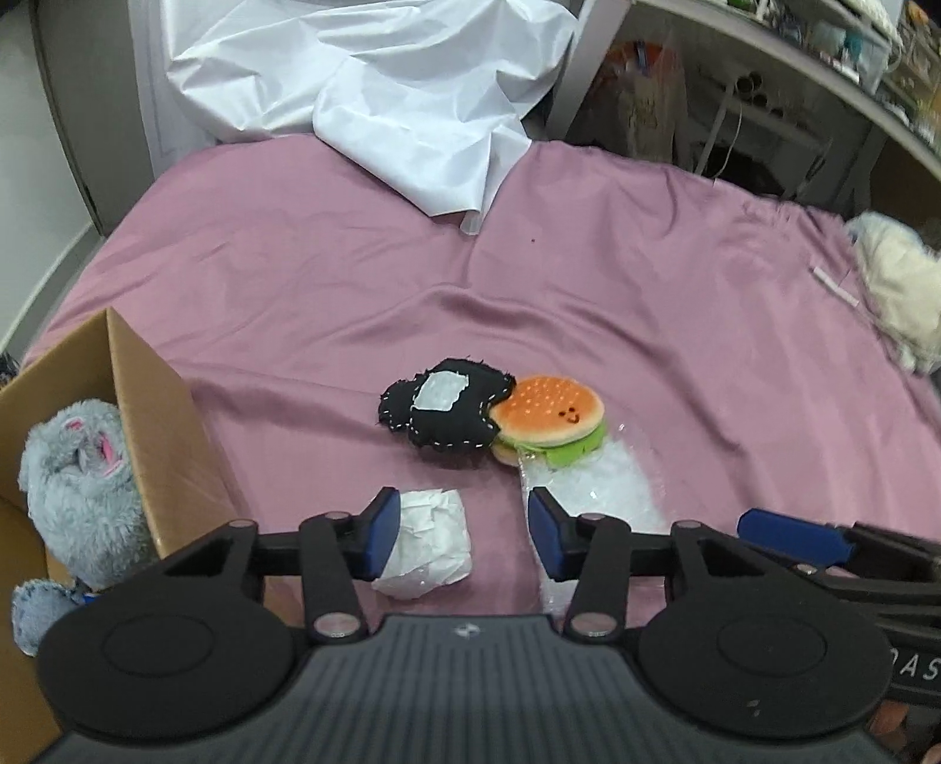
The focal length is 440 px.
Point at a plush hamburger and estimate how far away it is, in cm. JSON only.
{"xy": [553, 417], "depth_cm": 19.3}
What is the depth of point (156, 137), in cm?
47.6
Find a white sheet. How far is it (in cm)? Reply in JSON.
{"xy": [423, 91], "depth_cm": 45.7}
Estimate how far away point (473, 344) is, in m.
0.254
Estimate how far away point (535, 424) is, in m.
0.191
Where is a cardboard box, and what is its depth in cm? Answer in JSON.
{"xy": [103, 362], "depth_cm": 15.4}
